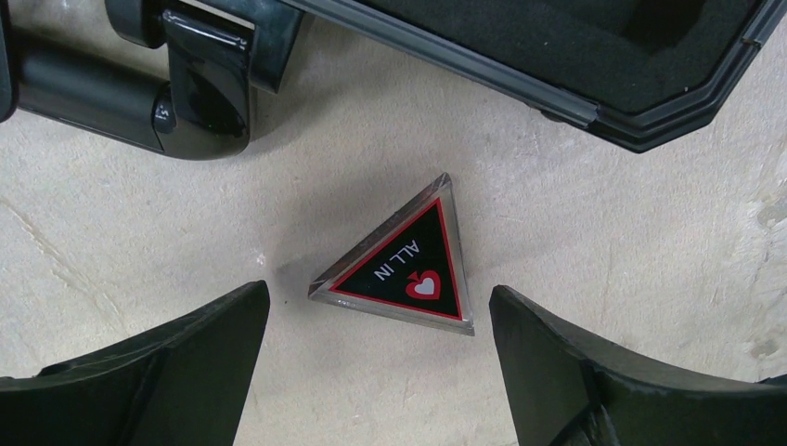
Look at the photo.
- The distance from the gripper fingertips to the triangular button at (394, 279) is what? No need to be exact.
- 1 centimetre
